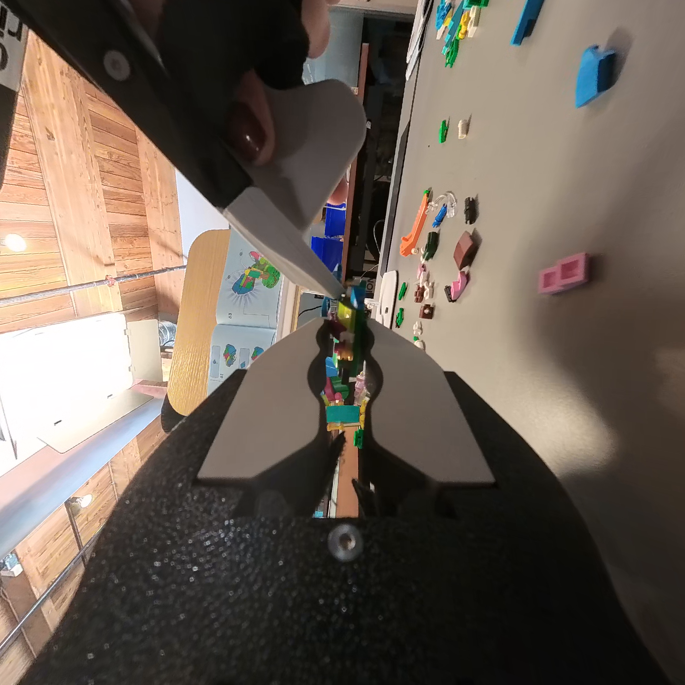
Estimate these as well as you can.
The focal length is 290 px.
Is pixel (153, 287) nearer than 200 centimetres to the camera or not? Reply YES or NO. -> NO
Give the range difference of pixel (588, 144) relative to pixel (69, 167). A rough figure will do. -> -234 centimetres
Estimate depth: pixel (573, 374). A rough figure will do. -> 8 centimetres
